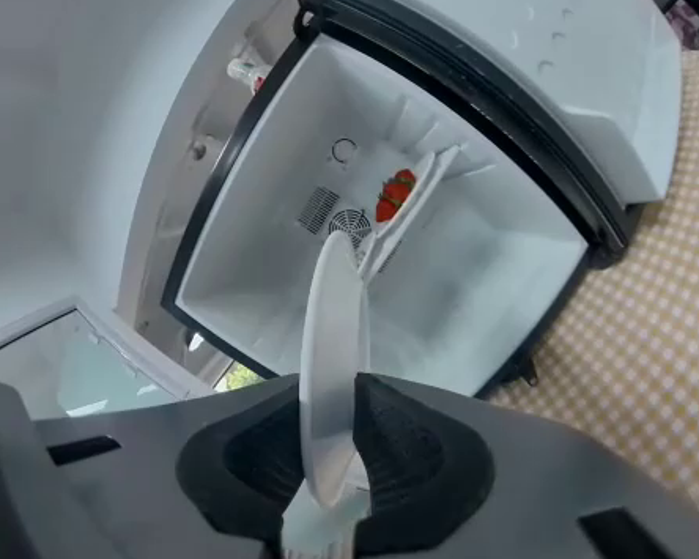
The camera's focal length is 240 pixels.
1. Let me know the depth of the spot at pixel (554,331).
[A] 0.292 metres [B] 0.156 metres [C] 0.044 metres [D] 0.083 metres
[A]
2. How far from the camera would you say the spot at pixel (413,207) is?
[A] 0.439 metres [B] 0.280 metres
[B]
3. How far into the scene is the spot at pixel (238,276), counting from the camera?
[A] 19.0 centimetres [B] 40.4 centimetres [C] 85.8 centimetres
[B]
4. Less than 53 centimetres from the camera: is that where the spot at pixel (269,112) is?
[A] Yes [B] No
[A]
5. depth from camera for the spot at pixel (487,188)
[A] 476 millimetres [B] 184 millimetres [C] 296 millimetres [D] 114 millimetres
[C]
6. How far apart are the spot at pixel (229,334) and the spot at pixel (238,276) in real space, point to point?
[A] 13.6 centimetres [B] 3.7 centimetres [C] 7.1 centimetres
[A]
